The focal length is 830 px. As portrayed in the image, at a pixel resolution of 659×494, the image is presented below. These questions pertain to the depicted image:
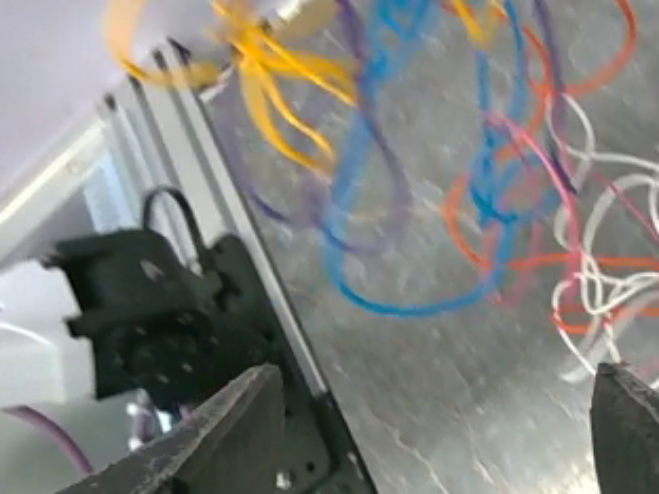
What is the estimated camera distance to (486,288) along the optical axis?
1.577 feet

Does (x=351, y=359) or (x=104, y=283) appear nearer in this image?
(x=104, y=283)

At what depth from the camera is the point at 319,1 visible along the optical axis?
643mm

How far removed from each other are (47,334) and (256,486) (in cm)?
31.9

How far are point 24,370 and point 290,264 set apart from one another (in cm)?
20.2

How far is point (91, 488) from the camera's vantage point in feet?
0.319

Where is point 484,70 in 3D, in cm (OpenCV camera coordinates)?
(10.1, -11.4, 53.2)

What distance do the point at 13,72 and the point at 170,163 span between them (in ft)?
0.485

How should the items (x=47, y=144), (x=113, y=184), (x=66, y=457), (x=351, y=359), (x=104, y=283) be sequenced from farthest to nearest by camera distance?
(x=47, y=144) > (x=113, y=184) > (x=66, y=457) > (x=351, y=359) > (x=104, y=283)

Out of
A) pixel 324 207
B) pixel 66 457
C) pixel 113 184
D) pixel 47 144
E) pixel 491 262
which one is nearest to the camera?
pixel 491 262

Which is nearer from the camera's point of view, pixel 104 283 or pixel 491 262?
pixel 104 283

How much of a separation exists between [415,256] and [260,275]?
0.402ft

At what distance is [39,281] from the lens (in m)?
0.444

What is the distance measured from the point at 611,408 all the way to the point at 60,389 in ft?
1.185

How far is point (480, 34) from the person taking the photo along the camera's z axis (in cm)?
54.4

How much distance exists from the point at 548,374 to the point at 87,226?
42.4 cm

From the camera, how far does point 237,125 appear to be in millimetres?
651

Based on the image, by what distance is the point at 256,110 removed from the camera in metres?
0.643

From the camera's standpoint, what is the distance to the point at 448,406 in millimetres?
470

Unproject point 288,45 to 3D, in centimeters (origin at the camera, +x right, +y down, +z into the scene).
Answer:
(-2.9, -15.3, 64.8)

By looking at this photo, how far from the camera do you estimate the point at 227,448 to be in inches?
4.46

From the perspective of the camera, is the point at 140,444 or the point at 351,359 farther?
the point at 140,444

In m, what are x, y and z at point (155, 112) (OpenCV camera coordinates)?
(-0.140, -0.109, 0.709)
